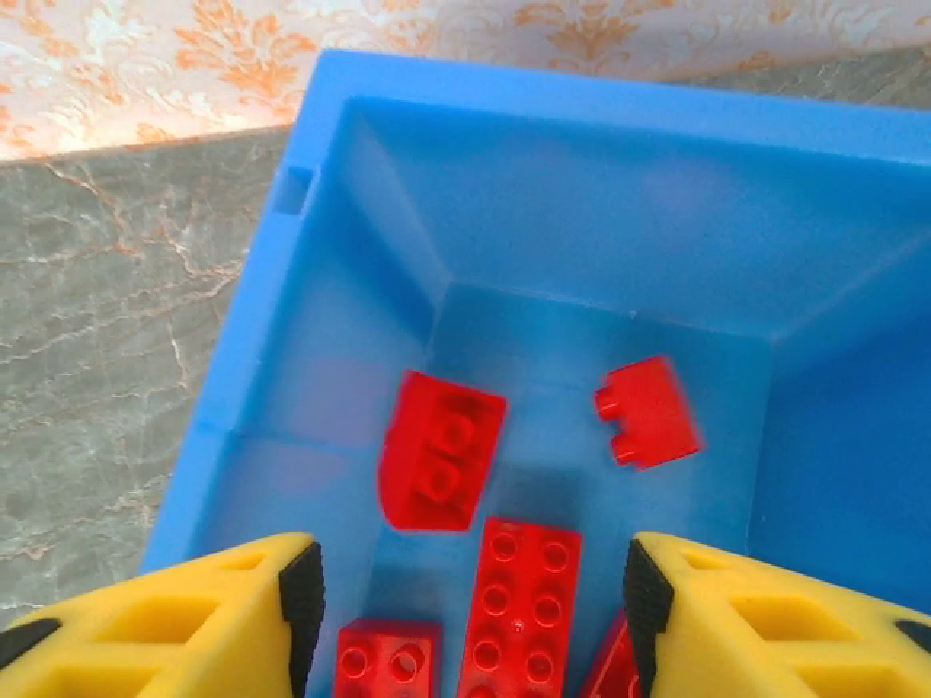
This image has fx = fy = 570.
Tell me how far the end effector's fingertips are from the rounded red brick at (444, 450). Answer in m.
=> Close to 0.091 m.
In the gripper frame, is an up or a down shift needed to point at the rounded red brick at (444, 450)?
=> The gripper should go down.
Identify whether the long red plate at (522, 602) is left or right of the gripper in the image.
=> Looks like right.
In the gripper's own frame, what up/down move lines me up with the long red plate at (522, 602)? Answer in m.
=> It's 0.077 m down in the gripper's frame.
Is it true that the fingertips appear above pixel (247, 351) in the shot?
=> No.
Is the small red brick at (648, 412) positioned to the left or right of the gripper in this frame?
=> right
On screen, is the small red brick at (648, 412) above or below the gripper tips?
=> The small red brick at (648, 412) appears above the gripper tips in the 2D image.
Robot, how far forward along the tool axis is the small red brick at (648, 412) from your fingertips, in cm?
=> 8.3 cm along the approach axis.
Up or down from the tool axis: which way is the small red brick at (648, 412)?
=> Go down.
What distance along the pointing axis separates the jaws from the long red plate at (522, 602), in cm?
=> 5.5 cm more.
